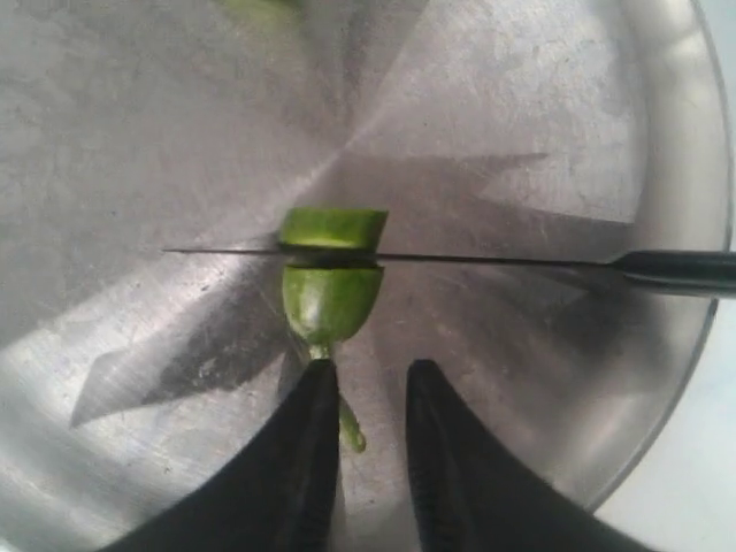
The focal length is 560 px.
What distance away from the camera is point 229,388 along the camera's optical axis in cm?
15.2

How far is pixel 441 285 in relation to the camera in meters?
0.170

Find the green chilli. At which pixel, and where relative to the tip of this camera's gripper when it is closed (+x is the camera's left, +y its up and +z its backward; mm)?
(331, 301), offset (9, 20, -6)

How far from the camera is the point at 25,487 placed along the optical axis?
13.9 cm

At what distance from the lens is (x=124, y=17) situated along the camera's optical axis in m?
0.155

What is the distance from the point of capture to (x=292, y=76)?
0.544 ft

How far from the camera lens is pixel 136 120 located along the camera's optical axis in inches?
6.03

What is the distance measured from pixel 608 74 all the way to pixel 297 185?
114 millimetres

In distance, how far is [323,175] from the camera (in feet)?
0.542

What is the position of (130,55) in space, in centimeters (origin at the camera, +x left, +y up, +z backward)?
(6.4, 5.3, -15.5)

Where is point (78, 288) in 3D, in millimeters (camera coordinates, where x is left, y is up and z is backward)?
(73, -10, -146)

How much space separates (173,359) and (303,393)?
2.53 inches

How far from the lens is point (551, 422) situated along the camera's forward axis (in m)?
0.175

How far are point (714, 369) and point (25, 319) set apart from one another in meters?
0.208

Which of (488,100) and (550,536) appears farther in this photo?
(488,100)

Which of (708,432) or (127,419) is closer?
(127,419)

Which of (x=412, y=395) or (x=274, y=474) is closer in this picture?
(x=274, y=474)

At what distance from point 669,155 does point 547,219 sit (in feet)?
0.171
